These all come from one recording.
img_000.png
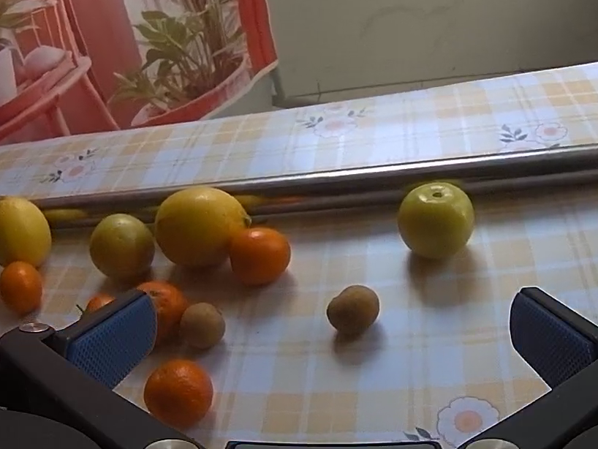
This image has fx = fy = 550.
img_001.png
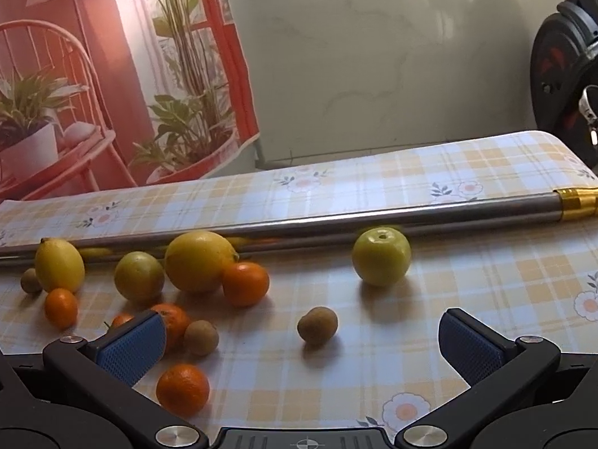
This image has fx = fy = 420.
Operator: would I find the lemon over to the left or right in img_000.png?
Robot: left
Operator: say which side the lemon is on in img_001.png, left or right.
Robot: left
